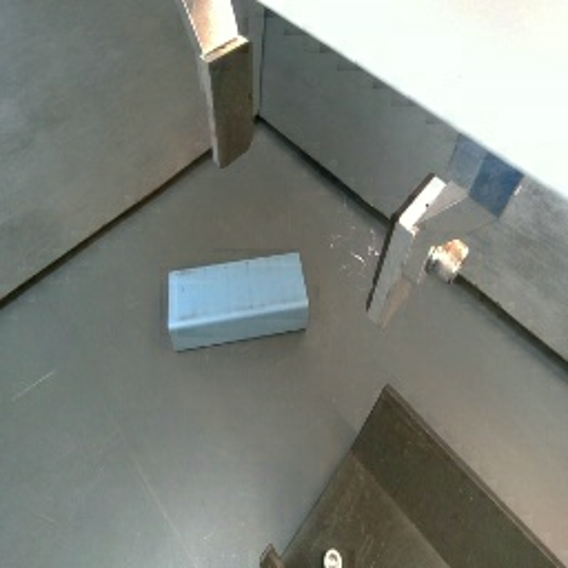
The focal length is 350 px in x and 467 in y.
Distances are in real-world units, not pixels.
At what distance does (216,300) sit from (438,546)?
0.586ft

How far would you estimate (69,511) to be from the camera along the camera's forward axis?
0.210 metres

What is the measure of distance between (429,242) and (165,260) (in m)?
0.244

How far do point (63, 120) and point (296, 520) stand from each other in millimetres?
295

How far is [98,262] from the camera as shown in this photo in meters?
0.299

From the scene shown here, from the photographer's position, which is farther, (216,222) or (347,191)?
(347,191)

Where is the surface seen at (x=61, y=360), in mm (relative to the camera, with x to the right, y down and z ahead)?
(-161, 42, 257)

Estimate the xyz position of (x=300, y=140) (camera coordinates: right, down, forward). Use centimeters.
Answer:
(2.4, -11.4, 36.1)

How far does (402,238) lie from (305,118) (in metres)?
0.277

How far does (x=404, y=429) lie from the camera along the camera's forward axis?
0.663 feet

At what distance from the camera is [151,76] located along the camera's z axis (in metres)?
0.324

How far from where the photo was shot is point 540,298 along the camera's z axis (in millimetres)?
257

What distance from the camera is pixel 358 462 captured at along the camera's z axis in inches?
8.55

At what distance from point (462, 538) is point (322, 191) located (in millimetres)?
239

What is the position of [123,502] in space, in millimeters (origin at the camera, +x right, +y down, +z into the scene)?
(-95, 100, 212)

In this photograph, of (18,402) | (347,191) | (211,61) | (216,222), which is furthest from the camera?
(347,191)

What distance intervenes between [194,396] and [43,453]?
0.327ft

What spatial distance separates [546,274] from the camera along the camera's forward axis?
25.5 centimetres

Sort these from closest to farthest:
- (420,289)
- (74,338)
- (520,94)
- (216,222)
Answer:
(520,94) < (74,338) < (420,289) < (216,222)

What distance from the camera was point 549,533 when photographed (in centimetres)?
20.6

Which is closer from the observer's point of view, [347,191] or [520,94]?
[520,94]

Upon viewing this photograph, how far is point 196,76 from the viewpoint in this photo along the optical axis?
346 millimetres

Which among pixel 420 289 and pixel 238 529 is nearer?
pixel 238 529
